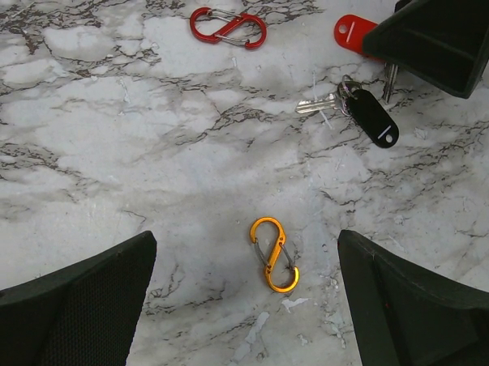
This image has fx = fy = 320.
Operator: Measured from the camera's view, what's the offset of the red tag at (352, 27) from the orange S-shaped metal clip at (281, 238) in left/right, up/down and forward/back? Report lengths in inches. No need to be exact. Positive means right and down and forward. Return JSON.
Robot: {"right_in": 2, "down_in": -6, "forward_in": 1}
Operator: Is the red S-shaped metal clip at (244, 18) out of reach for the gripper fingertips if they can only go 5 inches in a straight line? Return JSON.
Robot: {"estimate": true}
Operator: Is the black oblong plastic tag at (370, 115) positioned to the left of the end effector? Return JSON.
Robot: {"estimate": false}
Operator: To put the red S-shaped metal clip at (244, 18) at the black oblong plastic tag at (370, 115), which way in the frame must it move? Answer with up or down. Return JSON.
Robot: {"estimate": "down"}
